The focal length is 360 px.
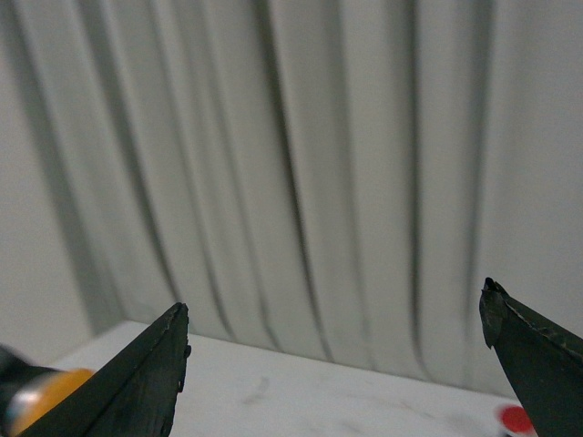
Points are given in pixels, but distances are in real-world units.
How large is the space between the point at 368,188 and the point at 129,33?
453mm

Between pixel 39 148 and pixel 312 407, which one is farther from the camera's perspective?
pixel 39 148

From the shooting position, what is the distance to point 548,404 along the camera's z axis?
0.078 metres

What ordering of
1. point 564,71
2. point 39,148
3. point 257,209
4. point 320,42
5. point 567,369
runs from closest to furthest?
point 567,369, point 564,71, point 320,42, point 257,209, point 39,148

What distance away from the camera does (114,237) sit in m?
0.805

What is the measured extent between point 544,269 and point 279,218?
352 millimetres

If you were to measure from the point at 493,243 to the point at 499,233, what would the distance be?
1.4cm

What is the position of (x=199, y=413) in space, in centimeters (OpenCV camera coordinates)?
(-15.1, 31.0, 58.5)

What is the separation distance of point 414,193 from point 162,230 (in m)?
0.475

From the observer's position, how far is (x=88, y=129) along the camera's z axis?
2.370 feet

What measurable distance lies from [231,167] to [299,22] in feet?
0.755

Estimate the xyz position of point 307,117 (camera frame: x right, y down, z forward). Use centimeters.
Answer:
(2.0, -13.9, 47.9)

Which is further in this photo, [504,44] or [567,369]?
[504,44]

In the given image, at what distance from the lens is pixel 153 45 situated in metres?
0.568

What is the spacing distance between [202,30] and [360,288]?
440 mm

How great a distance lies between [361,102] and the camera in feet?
1.434

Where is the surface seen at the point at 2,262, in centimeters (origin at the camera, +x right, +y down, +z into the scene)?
(-57.9, 7.9, 71.7)

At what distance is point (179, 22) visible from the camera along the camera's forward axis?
1.712ft

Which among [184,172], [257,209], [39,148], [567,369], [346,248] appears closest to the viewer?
[567,369]

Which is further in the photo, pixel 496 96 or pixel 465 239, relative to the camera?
pixel 465 239

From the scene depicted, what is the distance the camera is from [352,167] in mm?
476

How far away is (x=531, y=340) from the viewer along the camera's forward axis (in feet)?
0.265

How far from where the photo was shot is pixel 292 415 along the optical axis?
551 millimetres
